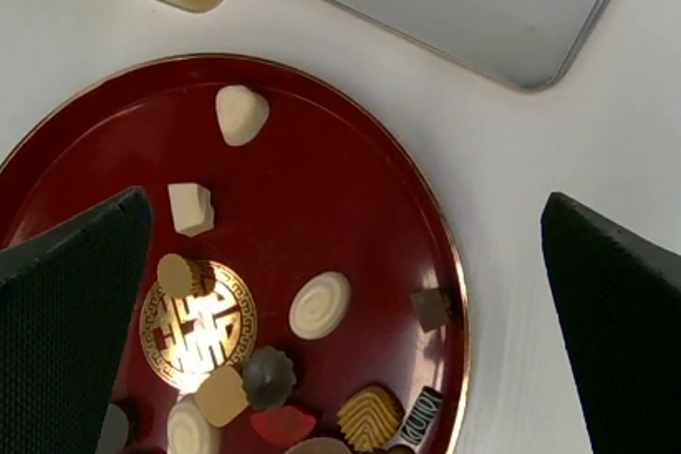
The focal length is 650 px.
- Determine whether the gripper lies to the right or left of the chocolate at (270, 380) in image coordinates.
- Right
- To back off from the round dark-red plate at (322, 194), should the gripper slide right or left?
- Right
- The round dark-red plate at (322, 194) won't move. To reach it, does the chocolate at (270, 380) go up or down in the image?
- Up
